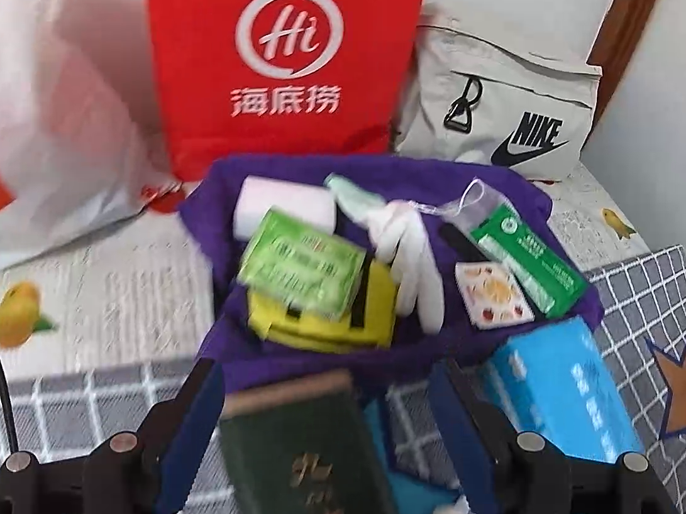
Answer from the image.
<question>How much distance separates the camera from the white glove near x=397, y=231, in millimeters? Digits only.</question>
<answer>255</answer>
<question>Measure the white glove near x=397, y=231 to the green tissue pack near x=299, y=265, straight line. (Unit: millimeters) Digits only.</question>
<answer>69</answer>
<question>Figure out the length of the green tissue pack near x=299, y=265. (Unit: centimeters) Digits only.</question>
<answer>7.8</answer>
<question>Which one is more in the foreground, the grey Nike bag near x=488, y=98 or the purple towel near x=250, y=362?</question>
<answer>purple towel</answer>
